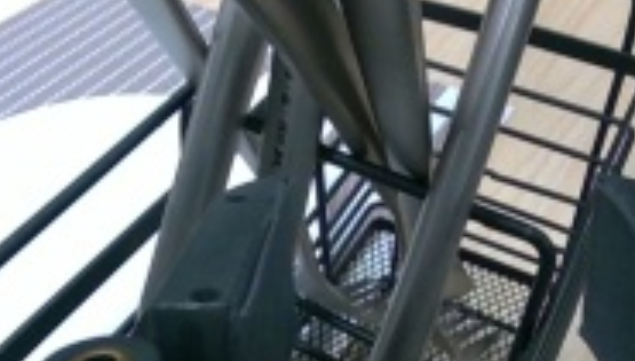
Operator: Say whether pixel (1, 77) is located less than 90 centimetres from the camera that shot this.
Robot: yes
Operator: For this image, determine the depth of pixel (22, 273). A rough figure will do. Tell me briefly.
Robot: Looks like 31 centimetres.
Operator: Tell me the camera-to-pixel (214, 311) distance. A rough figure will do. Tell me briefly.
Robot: Its depth is about 7 centimetres.
